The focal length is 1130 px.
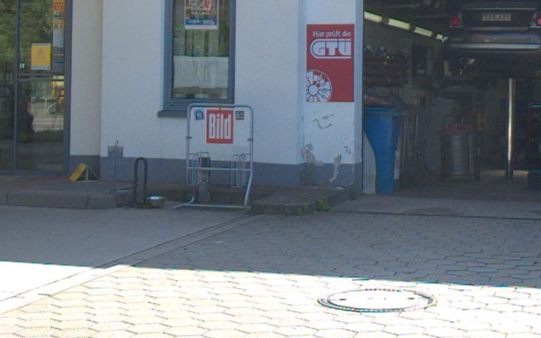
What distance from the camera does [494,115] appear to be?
2163 centimetres

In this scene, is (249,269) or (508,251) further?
(508,251)

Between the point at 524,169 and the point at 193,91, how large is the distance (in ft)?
23.4

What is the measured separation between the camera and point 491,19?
50.7 ft

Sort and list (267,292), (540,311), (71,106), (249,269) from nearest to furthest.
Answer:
(540,311) → (267,292) → (249,269) → (71,106)

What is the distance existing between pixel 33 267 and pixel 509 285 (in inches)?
145

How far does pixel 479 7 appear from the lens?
15.5 m

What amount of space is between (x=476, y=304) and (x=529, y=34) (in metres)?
8.54

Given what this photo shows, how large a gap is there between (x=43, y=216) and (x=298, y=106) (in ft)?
10.6

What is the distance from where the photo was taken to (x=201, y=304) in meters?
7.42

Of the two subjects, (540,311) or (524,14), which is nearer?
(540,311)

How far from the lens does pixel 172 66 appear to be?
14.1m

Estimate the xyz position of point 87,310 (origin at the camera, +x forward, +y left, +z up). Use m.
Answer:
(7.33, 1.15, -0.85)

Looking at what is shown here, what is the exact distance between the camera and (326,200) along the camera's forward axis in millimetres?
12385

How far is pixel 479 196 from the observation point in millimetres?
13786

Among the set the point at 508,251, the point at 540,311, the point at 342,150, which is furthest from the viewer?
the point at 342,150

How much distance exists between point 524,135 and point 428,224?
9525 mm

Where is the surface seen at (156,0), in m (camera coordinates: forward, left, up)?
(14.00, 1.41, 1.99)

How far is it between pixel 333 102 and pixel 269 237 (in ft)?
12.2

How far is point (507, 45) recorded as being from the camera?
50.0 feet

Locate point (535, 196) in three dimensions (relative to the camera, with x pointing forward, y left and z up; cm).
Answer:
(1374, -325, -33)

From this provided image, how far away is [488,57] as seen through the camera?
15.7 metres

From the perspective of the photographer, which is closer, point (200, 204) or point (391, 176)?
point (200, 204)
